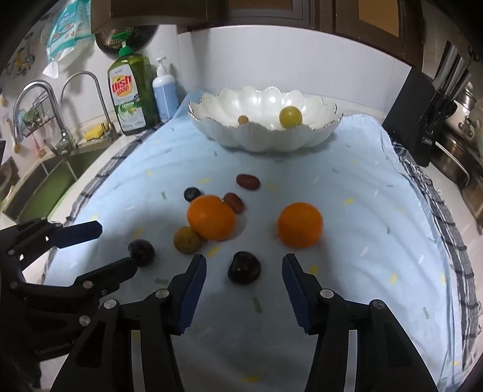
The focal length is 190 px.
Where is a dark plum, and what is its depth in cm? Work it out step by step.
Pixel: (244, 267)
Endpoints: (230, 263), (260, 274)
Apparent span = √((260 - 230)² + (274 - 263)²) = 32 px
Real span ≈ 2.6 cm
Depth = focal length · real span / apparent span = 190 · 2.6 / 32 = 15.4 cm
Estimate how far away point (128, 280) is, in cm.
14.9
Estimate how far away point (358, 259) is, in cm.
15.9
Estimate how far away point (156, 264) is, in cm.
16.5
